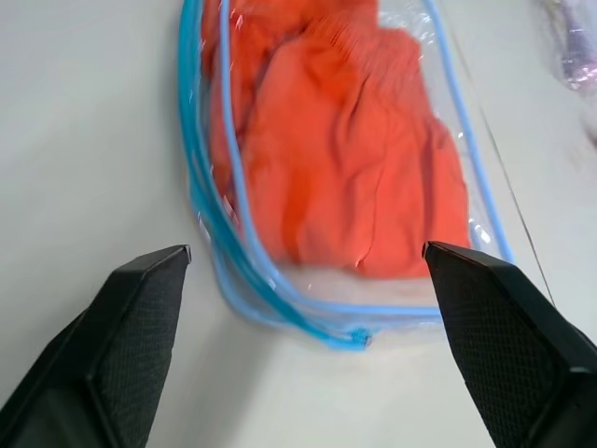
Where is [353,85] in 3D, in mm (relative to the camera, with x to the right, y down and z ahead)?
(36, -81, 215)

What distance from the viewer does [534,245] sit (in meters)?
0.31

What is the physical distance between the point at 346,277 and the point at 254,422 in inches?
3.08

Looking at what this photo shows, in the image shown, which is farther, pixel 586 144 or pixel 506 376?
pixel 586 144

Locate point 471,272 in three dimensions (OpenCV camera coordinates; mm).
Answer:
(39, 10, 79)

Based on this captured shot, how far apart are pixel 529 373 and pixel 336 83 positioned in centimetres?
18.2

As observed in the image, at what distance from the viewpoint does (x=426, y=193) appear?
0.21m

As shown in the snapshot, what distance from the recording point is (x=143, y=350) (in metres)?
0.07

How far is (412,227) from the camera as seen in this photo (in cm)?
19.7

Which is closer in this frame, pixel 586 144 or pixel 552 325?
pixel 552 325

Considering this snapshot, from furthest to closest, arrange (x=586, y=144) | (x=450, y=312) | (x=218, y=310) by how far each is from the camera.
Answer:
(x=586, y=144) → (x=218, y=310) → (x=450, y=312)

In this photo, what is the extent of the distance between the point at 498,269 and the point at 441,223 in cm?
13.9

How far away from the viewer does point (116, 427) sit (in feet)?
0.20

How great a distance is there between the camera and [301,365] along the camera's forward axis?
0.17 m

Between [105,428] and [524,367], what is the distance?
70 millimetres

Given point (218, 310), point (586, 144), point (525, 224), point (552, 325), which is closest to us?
point (552, 325)

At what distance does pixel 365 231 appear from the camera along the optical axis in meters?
0.18

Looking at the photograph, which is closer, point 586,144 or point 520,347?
point 520,347

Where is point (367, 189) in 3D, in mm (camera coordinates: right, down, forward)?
(39, -18, 186)

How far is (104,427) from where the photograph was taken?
59mm

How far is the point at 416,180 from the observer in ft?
0.70

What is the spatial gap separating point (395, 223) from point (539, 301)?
0.420 ft

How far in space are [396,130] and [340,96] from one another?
4.1cm
